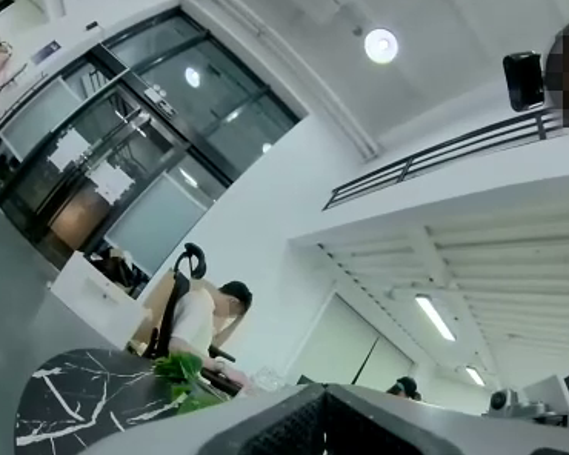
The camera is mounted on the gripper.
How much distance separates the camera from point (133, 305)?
86.0 in
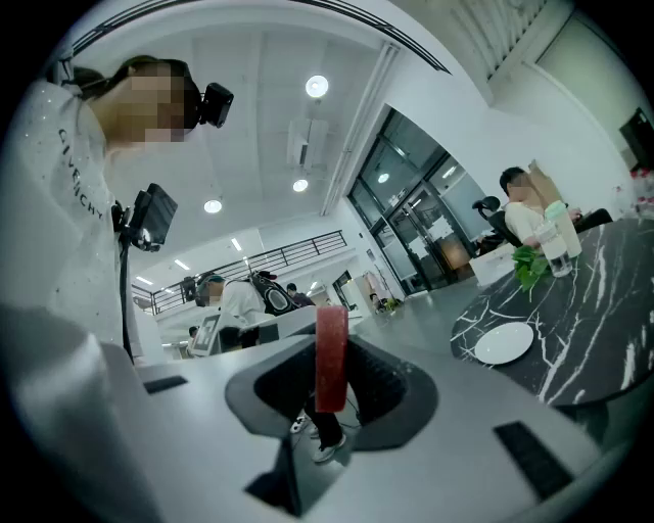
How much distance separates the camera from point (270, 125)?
111.6 in
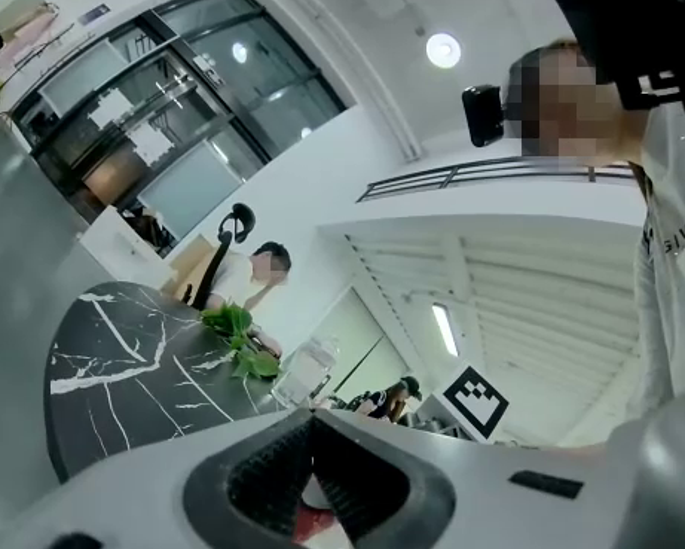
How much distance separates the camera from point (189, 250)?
89.7 in
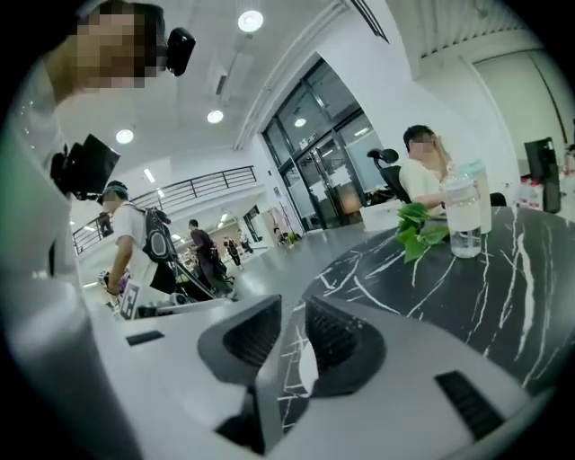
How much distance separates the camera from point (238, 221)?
211.7 in
